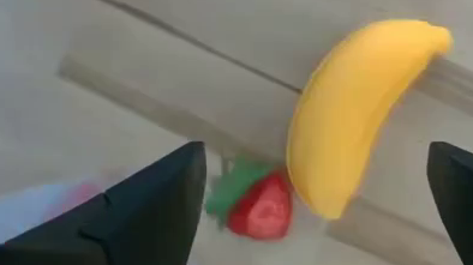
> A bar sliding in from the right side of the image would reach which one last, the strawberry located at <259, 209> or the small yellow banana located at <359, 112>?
the strawberry
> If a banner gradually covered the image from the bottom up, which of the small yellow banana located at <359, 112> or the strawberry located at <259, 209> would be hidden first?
the strawberry
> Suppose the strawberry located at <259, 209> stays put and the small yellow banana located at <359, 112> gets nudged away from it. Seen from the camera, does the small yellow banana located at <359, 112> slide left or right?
right
